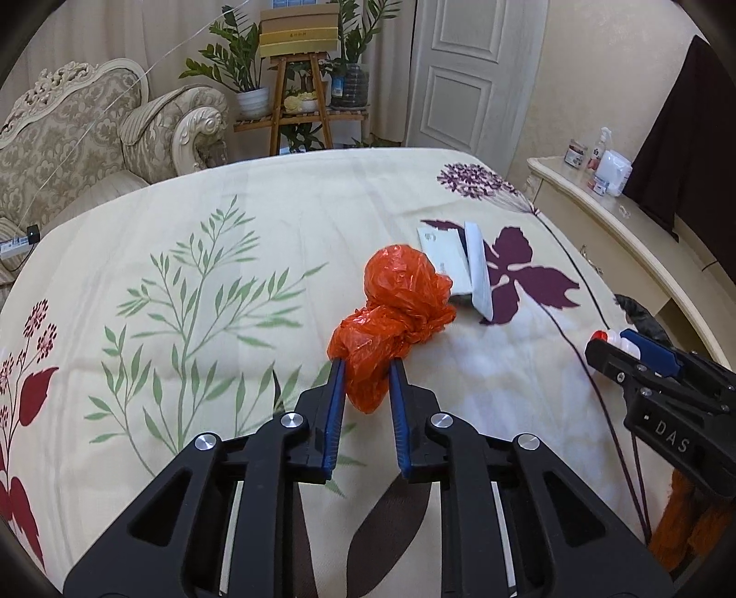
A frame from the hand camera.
What's the depth to the surface at x=377, y=312? Tell me briefly.
=> Roughly 12.5 centimetres.
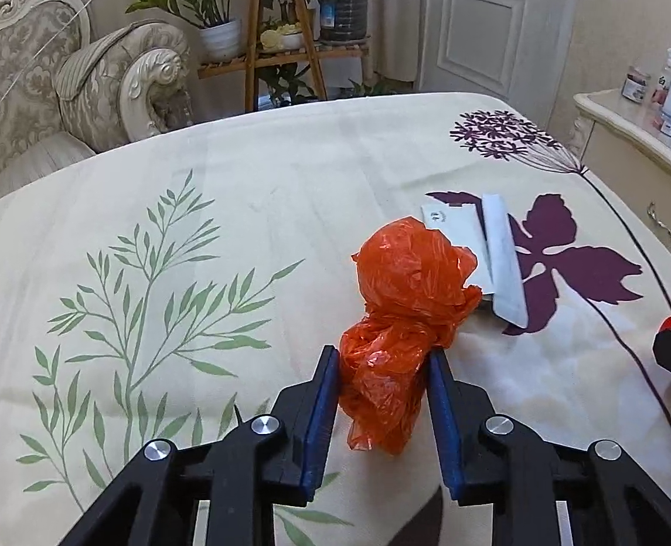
What's the depth to the surface at x=106, y=474? Tell me briefly.
=> Roughly 12.2 centimetres.
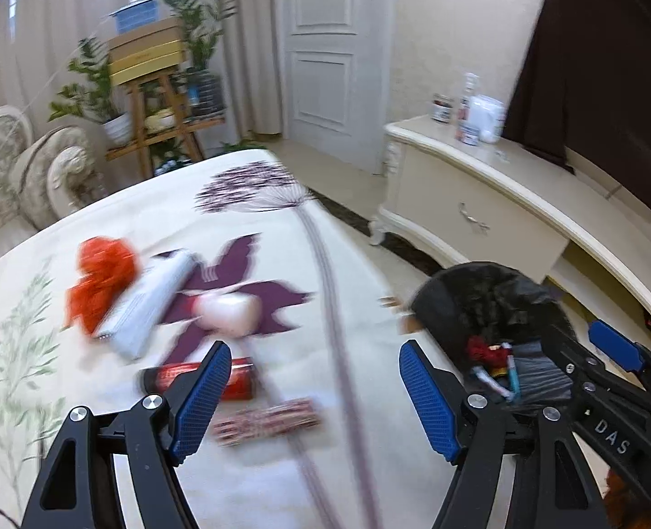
What's the depth to the surface at x=365, y=379? Tell me briefly.
=> Roughly 14.6 centimetres.
